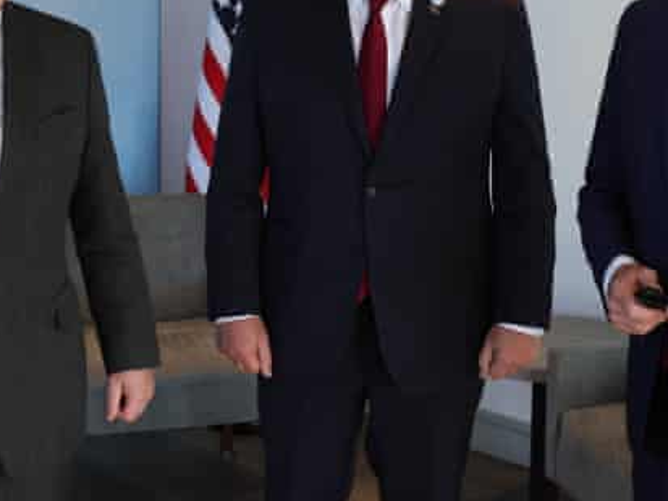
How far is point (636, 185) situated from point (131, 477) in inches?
107

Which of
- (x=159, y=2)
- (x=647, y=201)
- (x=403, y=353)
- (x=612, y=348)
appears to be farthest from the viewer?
(x=159, y=2)

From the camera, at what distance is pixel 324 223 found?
2.28m

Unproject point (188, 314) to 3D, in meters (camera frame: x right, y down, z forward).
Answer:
(-0.51, 0.22, 4.46)

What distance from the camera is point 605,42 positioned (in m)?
4.14

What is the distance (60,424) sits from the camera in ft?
6.69

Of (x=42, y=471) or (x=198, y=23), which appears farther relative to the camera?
(x=198, y=23)

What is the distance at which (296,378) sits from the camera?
7.71 ft

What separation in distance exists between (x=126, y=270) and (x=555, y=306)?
247cm

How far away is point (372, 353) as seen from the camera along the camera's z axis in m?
2.32

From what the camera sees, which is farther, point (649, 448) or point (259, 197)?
point (259, 197)

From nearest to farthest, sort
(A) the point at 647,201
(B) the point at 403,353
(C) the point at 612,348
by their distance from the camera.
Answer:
(A) the point at 647,201 → (B) the point at 403,353 → (C) the point at 612,348

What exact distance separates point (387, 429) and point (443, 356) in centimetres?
17

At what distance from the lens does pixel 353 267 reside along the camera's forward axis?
89.6 inches

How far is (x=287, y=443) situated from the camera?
2.39 meters

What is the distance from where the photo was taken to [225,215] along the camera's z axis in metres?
2.37

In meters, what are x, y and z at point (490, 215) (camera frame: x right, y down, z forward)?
(0.29, -0.07, 2.40)

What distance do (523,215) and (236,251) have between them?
528 millimetres

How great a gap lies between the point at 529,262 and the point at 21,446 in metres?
0.95

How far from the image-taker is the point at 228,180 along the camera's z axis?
7.81 ft

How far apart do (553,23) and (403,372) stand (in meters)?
2.29

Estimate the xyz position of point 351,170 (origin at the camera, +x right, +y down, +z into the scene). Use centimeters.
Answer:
(3, -14, 226)

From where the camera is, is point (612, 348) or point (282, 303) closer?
point (282, 303)
